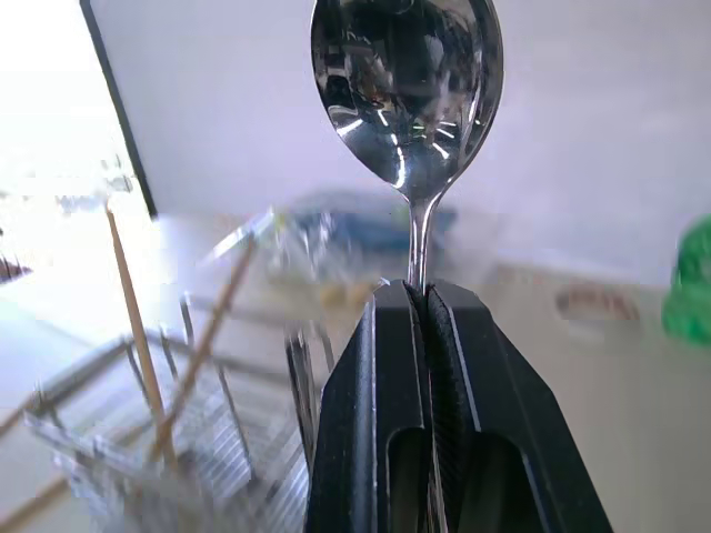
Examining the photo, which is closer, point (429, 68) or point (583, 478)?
point (583, 478)

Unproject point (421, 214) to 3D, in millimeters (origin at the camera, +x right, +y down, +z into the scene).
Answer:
(18, -13, 112)

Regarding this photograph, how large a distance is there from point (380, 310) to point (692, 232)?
49.7cm

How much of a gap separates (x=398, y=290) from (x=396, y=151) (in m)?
0.039

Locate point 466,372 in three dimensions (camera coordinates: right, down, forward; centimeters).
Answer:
(1.7, 1.6, 6.4)

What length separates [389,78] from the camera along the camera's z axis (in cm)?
10.7

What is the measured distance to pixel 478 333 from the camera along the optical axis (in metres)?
0.070

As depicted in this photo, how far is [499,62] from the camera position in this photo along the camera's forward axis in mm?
101

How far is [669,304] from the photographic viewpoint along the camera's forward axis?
0.449m

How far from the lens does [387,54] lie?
106 mm

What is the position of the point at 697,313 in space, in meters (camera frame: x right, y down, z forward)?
(0.355, 0.049, 0.443)

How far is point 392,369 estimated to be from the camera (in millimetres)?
64

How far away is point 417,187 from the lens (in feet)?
0.367

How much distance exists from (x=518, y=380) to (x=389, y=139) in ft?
0.230

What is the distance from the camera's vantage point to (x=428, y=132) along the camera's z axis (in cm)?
10.8

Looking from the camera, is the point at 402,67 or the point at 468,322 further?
the point at 402,67

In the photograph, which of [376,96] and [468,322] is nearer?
[468,322]

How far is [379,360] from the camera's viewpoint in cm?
6.5

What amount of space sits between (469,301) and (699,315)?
0.496m
